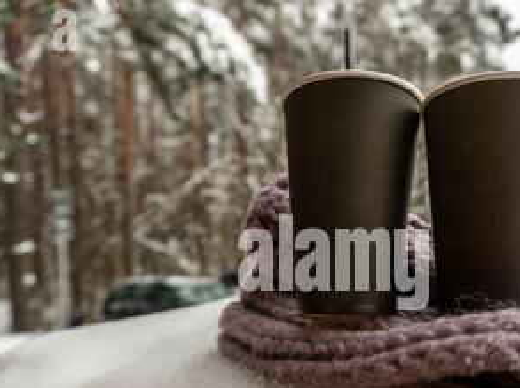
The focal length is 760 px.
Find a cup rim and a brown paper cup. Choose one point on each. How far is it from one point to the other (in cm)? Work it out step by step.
Cup rim: pixel (508, 77), depth ≈ 41.7 cm
Brown paper cup: pixel (350, 169), depth ≈ 44.0 cm
Difference across the image ≈ 9.8 cm
Depth difference = 44.0 - 41.7 = 2.3 cm
Straight-line distance = √(difference across the image² + depth difference²) = √(9.8² + 2.3²) = 10.1 cm
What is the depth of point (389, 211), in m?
0.45
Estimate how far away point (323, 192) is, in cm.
44.7
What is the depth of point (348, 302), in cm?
45.1
